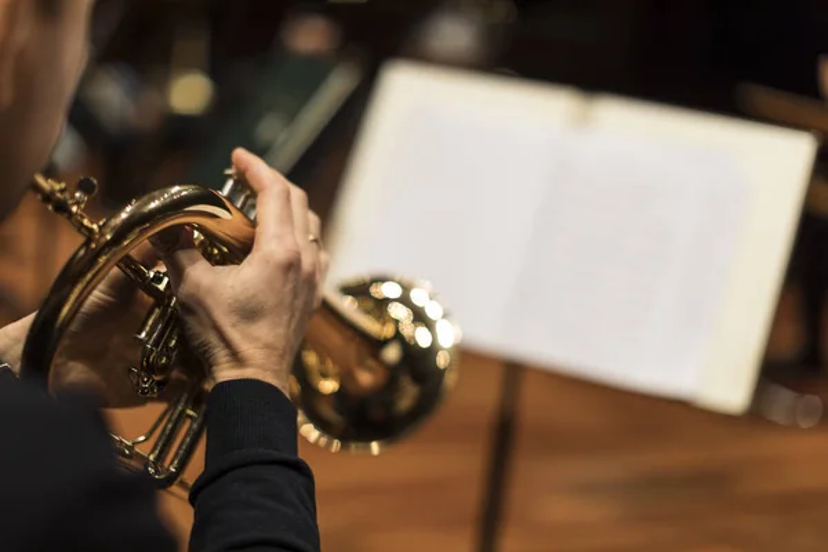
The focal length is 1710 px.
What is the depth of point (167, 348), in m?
1.332
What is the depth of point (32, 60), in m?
1.130
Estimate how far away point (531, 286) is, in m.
1.754
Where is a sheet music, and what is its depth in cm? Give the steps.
Pixel: (578, 228)
Edges: (351, 162), (777, 282)
Size in the image = √((777 − 351)² + (282 − 162)²) = 443 px
True size ≈ 45.0 cm
Depth = focal length × true size ÷ size in the image = 1710 × 45.0 ÷ 443 = 173.7 cm
